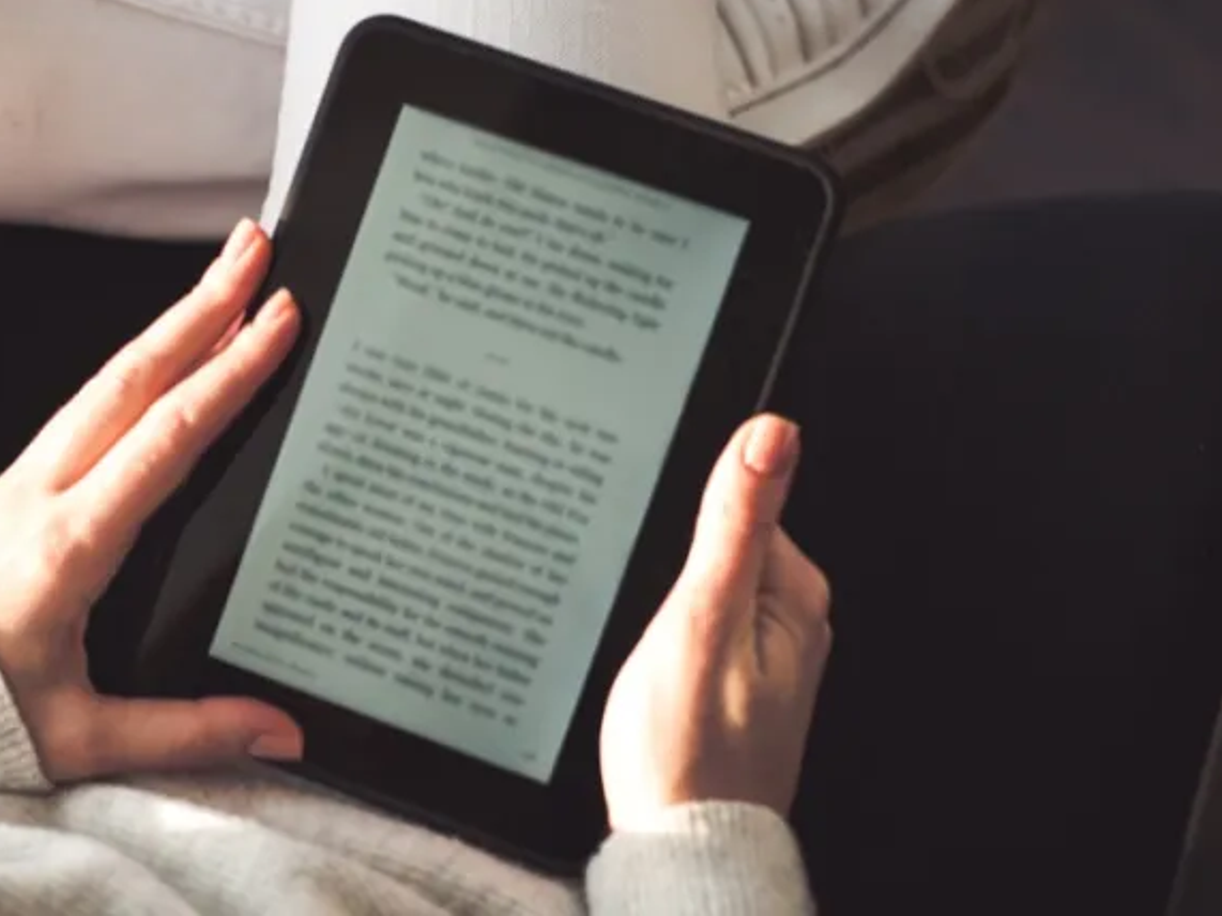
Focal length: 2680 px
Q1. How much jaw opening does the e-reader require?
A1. Around 10.7 cm

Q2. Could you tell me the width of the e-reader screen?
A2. Around 9.1 cm

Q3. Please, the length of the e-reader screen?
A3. Around 14.8 cm

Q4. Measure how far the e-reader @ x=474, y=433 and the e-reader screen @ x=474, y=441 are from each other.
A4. Around 0.2 cm

